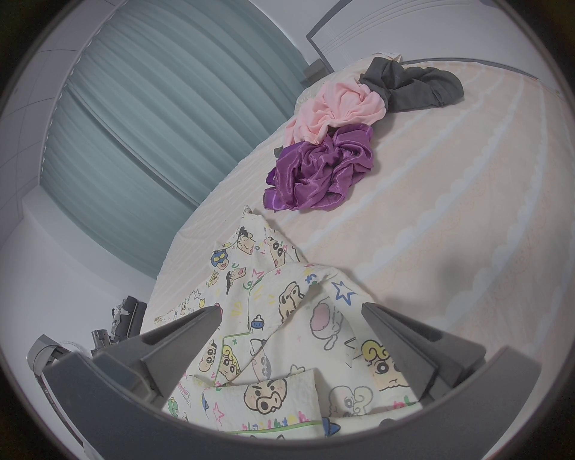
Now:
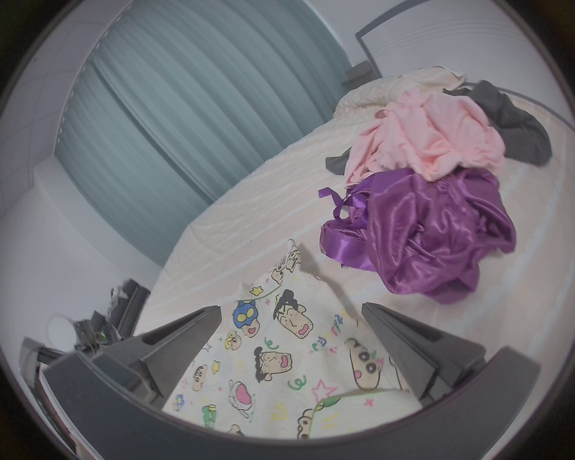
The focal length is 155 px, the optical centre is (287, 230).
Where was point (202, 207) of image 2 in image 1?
[188, 214]
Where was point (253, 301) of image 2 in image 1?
[224, 249]
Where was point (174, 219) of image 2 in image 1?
[163, 230]
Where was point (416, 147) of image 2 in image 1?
[307, 125]
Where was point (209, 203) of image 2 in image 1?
[193, 209]
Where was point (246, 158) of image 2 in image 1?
[223, 164]
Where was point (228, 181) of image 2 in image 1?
[209, 187]
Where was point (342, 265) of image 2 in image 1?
[275, 210]
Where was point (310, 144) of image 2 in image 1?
[272, 141]
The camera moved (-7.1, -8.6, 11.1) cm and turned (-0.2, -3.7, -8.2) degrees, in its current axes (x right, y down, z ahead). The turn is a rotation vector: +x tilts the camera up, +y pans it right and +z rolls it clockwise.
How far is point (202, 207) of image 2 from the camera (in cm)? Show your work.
Match in image 1: (188, 214)
Lens distortion: too large to triangulate
Depth by eye ≈ 148.7 cm
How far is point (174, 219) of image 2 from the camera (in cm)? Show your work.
Match in image 1: (163, 230)
Lens distortion: too large to triangulate
Depth by eye ≈ 152.4 cm
